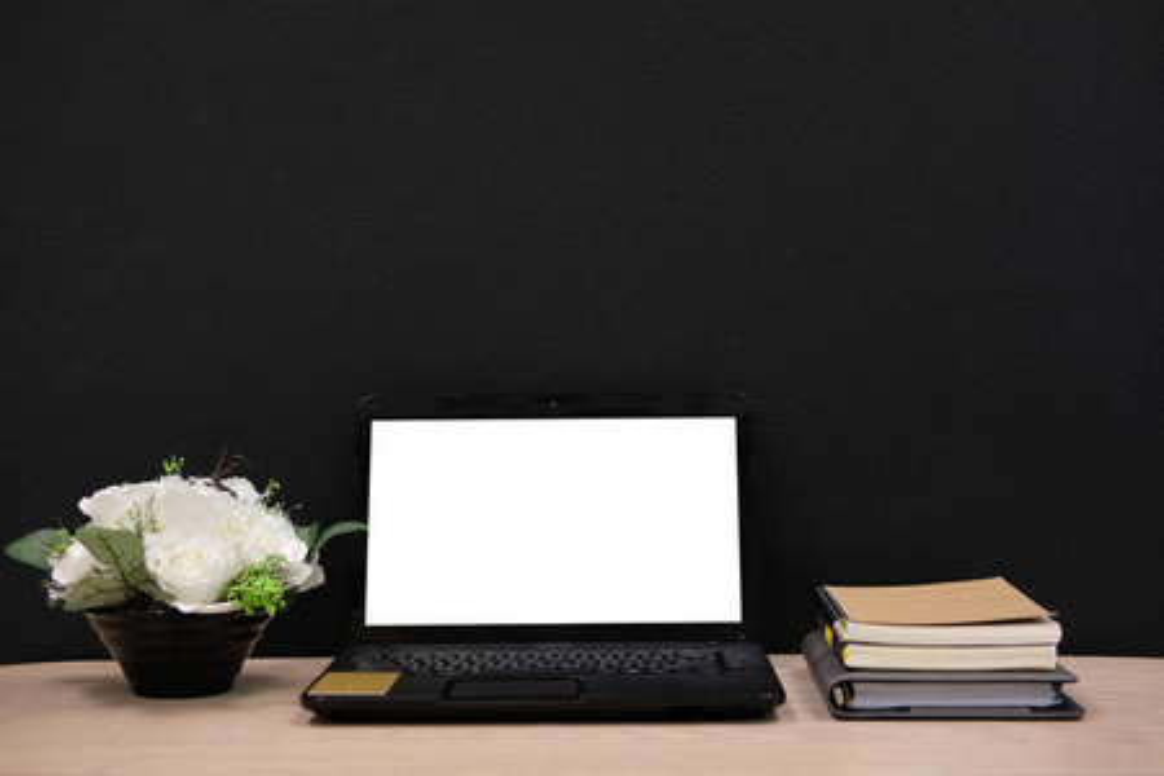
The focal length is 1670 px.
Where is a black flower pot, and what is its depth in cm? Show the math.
Location: (179, 650)
Edges: (102, 640), (249, 653)
Apparent size = sqrt((249 - 102)^2 + (653 - 640)^2) = 148 px
Real size ≈ 11.4 cm
Depth = focal length * real size / apparent size = 1670 * 11.4 / 148 = 128.6 cm
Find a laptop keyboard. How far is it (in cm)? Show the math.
Location: (549, 663)
Edges: (358, 663), (741, 668)
Apparent size = sqrt((741 - 358)^2 + (668 - 663)^2) = 383 px
Real size ≈ 30.2 cm
Depth = focal length * real size / apparent size = 1670 * 30.2 / 383 = 131.7 cm
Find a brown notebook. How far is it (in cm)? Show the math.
Location: (937, 603)
Edges: (829, 593), (1051, 611)
Apparent size = sqrt((1051 - 829)^2 + (611 - 593)^2) = 223 px
Real size ≈ 17.7 cm
Depth = focal length * real size / apparent size = 1670 * 17.7 / 223 = 132.6 cm
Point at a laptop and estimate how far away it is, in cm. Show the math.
Location: (554, 562)
Edges: (363, 572), (751, 552)
Apparent size = sqrt((751 - 363)^2 + (572 - 552)^2) = 389 px
Real size ≈ 32.3 cm
Depth = focal length * real size / apparent size = 1670 * 32.3 / 389 = 138.7 cm
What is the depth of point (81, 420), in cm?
149.8
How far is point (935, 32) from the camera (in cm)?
149.2
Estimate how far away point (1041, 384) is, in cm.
148.1
